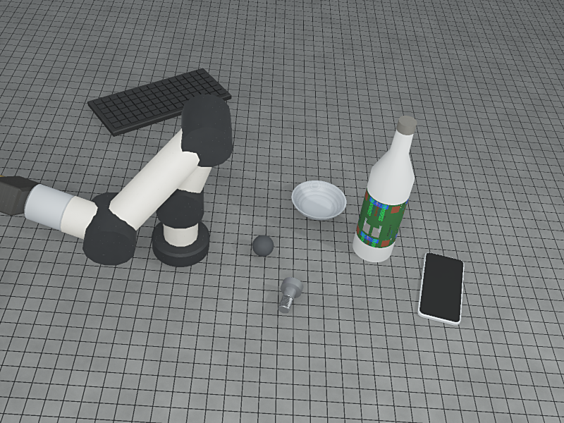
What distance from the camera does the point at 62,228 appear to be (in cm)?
104.4

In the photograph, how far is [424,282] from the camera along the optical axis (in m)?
1.23

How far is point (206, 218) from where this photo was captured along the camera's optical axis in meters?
1.30

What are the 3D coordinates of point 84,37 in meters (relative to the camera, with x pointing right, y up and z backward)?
(-0.506, 0.445, -1.724)

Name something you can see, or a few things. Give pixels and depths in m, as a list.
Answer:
- bowl [319, 199]: 1.369 m
- ball [263, 245]: 1.222 m
- bottle [386, 197]: 1.151 m
- keyboard [154, 101]: 1.529 m

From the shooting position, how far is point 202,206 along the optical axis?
112.2 cm

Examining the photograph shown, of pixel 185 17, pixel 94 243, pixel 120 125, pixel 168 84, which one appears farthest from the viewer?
pixel 185 17

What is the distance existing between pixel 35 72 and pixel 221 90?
0.44 metres

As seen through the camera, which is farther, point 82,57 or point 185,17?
point 185,17

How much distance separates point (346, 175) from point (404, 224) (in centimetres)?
17.3

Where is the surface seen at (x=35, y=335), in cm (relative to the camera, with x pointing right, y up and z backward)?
(-39.5, -19.9, -108.0)

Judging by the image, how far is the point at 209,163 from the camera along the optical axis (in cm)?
105.4

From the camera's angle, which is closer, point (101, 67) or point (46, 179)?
point (46, 179)

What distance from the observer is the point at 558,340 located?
117.7cm

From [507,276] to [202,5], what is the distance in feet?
3.75

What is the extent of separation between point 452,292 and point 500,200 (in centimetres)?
30.9

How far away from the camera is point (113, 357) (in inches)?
41.96

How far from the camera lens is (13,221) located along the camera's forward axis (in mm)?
1252
